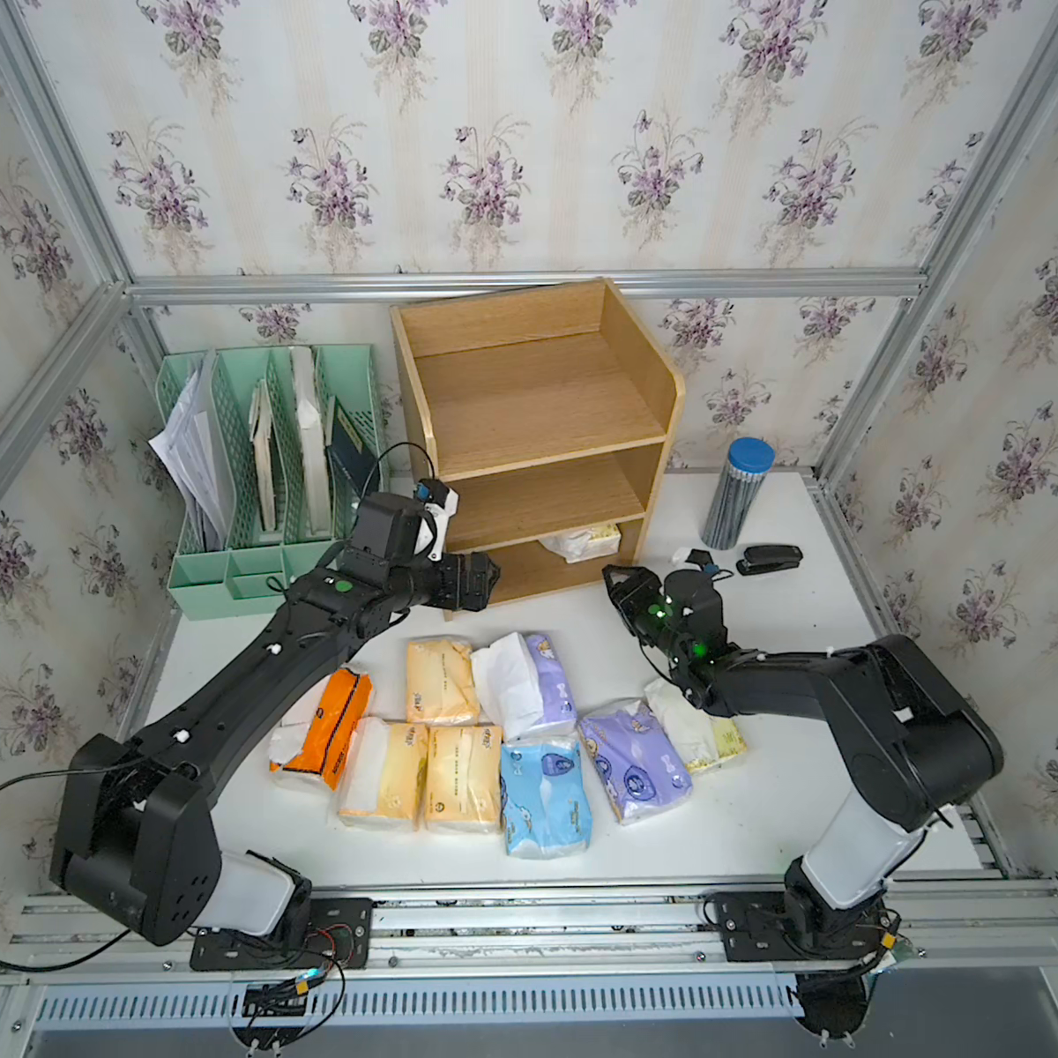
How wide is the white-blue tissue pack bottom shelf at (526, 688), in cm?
11.0
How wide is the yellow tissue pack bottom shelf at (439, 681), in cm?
10.3
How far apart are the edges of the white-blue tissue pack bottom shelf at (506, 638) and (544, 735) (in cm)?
13.8
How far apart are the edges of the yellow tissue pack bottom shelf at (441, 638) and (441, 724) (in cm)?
12.7
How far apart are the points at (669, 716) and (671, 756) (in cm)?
5.3
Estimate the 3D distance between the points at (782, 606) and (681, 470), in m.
0.33
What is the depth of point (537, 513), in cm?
94.4
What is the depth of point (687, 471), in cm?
126.5
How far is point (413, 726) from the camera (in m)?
0.86
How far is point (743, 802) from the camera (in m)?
0.85
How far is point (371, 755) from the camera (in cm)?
83.2
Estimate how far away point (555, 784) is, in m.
0.81
